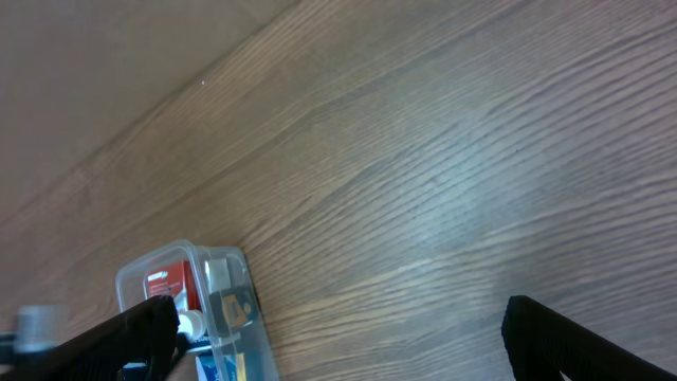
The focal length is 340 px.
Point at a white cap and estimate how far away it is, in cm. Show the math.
Location: (191, 318)
Opposite edges: (191, 310), (191, 341)
Apparent size = 341 - 310 = 31 px
Actual size ≈ 3.4 cm
Depth = focal length · actual size / apparent size = 340 · 3.4 / 31 = 37.3 cm
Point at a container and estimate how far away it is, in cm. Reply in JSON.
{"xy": [236, 328], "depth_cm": 40.3}
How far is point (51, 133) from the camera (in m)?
0.541
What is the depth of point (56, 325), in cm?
62.4
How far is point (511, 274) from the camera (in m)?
0.339
